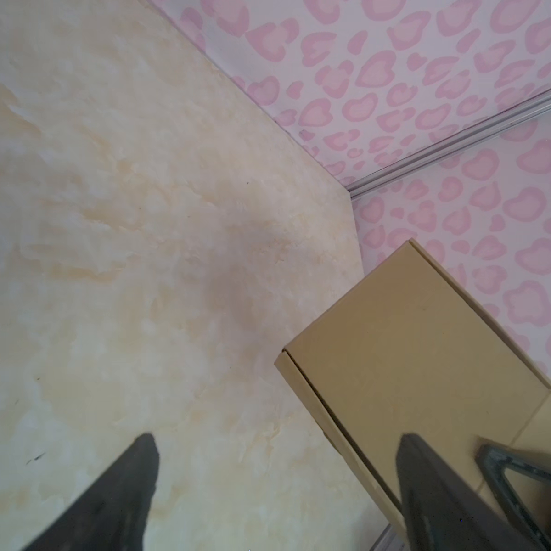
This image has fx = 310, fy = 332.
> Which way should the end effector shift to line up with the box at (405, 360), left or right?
Hmm, right.
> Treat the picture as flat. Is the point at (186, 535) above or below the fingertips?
In the picture, the point at (186, 535) is below the fingertips.
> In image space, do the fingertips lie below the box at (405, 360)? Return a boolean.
True.
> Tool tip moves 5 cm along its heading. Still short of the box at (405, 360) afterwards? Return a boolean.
true
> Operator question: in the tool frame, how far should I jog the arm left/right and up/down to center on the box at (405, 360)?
Go 9.8 cm to the right and 6.7 cm down.
